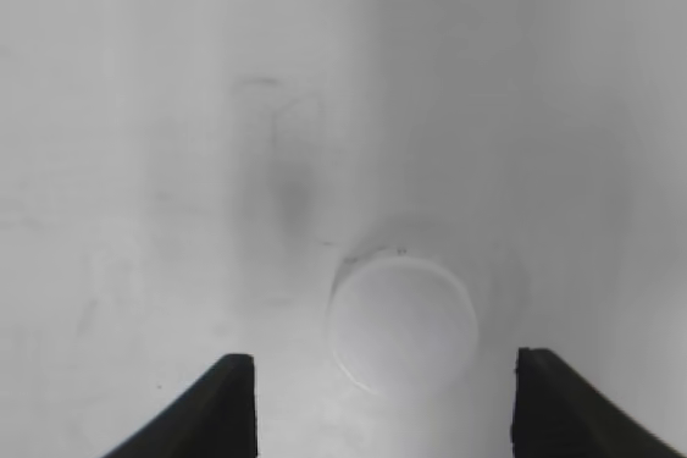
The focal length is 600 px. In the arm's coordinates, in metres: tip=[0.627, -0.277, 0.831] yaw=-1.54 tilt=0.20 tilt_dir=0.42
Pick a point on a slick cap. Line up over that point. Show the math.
Slick cap: pixel (403, 324)
Spot straight below the gripper: (395, 329)
Gap right in the image ≈ 0.002 m
Gap up in the image ≈ 0.001 m
Image right, in the arm's axes = (cos(yaw), sin(yaw)) = (cos(-1.54), sin(-1.54)) = (0.031, -1.000)
Image up, in the arm's axes = (-sin(yaw), cos(yaw)) = (1.000, 0.031)
Move = gap right · image right + gap up · image up = 0.002 · (0.031, -1.000) + 0.001 · (1.000, 0.031) = (0.001, -0.002) m
New position = tip + move = (0.627, -0.277) + (0.001, -0.002) = (0.628, -0.279) m
Length of the move = √(0.001² + (-0.002)²) = 0.002 m
Lined up before moving (within 0.02 m)? 0.002 < 0.02, so yes
